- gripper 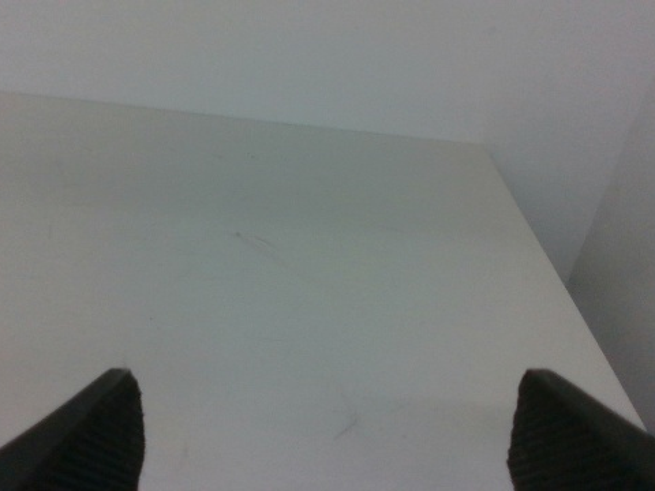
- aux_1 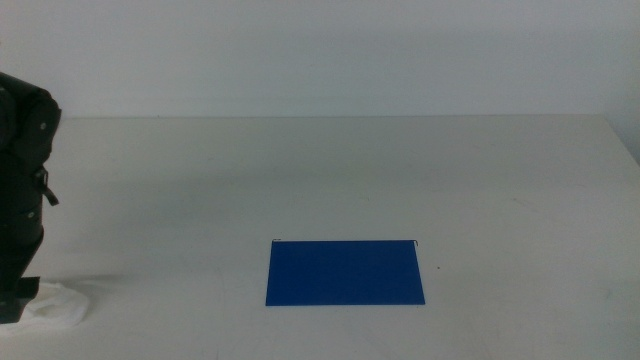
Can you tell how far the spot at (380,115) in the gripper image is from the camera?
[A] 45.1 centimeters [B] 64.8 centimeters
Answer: B
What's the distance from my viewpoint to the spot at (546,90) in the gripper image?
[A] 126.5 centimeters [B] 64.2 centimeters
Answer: B
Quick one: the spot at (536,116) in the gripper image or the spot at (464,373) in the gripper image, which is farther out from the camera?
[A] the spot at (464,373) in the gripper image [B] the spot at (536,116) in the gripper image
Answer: B
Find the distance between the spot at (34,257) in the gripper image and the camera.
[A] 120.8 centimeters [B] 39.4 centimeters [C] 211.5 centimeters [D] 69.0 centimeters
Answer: B
